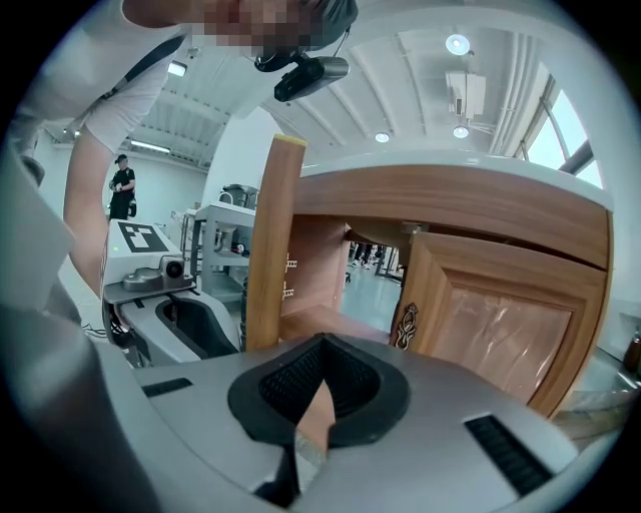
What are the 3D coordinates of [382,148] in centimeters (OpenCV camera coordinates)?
(270.1, -515.6, 591.2)

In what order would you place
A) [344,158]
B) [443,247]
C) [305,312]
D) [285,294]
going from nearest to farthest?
[443,247] < [344,158] < [285,294] < [305,312]

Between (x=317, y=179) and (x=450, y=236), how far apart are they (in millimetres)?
222

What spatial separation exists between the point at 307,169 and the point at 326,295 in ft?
1.484

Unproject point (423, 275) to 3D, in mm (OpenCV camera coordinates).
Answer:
(114, 19, 157)

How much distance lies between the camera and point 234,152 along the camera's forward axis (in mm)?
2479

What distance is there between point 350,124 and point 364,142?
3.636 feet

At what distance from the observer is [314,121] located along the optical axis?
5.656 m

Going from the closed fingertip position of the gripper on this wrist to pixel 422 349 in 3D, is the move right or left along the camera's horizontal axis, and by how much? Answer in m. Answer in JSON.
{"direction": "right", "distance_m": 0.128}

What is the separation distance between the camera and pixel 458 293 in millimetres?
138

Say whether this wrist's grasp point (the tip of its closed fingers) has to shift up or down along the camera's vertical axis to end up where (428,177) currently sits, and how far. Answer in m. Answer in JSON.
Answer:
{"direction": "up", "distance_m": 0.152}

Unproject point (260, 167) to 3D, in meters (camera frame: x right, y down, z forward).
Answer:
(-1.585, -2.283, 3.294)

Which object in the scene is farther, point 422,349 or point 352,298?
point 352,298

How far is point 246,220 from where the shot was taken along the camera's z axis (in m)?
0.963

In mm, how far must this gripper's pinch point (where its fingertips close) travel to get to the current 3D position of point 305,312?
394

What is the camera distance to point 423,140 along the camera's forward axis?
4.957 metres

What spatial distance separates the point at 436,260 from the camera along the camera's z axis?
0.488 feet

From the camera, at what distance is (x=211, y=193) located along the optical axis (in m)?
2.231

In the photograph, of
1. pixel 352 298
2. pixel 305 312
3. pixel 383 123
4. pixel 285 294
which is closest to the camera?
pixel 285 294

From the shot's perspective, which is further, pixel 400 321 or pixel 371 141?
pixel 371 141

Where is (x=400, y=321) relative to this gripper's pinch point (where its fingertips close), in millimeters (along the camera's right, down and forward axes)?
(101, 24, 62)

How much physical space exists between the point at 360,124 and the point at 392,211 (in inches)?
324.79

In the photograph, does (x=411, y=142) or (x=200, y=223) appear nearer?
(x=200, y=223)

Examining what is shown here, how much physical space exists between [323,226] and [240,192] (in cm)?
221.1

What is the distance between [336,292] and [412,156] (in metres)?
0.562

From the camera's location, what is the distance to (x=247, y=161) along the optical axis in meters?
2.871

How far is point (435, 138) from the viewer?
4644mm
